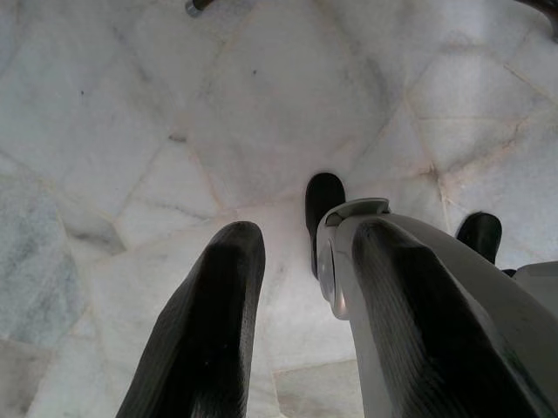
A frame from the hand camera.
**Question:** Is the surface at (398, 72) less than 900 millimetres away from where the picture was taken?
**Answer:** yes

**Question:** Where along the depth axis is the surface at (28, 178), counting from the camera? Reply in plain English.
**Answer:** From where the picture was taken, the surface at (28, 178) is about 674 millimetres away.

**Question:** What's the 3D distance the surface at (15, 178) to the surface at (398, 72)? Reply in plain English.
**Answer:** The real-world distance between the surface at (15, 178) and the surface at (398, 72) is approximately 750 millimetres.

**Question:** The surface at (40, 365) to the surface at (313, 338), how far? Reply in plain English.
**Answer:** The vector from the surface at (40, 365) to the surface at (313, 338) has a length of 554 millimetres.

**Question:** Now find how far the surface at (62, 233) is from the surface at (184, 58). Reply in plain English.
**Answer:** The real-world distance between the surface at (184, 58) and the surface at (62, 233) is approximately 410 millimetres.

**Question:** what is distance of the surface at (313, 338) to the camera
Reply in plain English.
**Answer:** The camera sees the surface at (313, 338) at a depth of 672 millimetres.

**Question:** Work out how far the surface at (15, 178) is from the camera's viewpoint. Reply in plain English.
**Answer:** The estimated depth of the surface at (15, 178) from the camera is 675 millimetres.

